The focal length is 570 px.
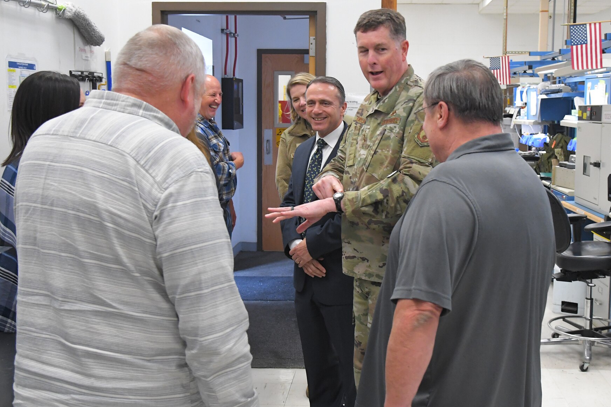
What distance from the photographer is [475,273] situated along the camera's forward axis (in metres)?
1.23

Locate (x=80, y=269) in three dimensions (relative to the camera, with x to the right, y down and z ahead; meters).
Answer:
(-0.42, 0.12, 1.06)

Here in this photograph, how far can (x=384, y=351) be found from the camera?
1.39 meters

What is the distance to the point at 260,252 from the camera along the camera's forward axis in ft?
20.3

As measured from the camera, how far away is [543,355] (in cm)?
364

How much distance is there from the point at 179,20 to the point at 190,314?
424 cm

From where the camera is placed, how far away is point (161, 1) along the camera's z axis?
12.3 ft

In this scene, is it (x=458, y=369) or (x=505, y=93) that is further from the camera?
(x=505, y=93)

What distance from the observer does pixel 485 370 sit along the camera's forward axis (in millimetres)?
1262

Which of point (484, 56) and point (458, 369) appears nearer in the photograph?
point (458, 369)

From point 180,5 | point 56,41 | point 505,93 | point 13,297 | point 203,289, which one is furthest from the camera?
point 505,93

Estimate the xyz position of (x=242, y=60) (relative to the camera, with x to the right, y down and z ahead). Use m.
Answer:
(-0.67, -1.53, 6.07)

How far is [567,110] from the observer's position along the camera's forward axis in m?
6.29

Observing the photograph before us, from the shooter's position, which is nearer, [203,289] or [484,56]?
[203,289]

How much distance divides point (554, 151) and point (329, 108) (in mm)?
4101

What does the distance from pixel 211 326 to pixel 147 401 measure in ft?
0.64

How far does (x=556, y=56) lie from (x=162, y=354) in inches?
243

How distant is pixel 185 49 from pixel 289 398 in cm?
227

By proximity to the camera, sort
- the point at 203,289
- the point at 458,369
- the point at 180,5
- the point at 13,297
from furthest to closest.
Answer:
the point at 180,5, the point at 13,297, the point at 458,369, the point at 203,289

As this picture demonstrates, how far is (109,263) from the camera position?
3.45ft

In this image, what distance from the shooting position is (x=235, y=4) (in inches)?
146

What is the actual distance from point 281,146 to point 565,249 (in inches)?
68.5

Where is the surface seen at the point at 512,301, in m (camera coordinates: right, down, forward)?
(0.45, 0.21, 1.25)
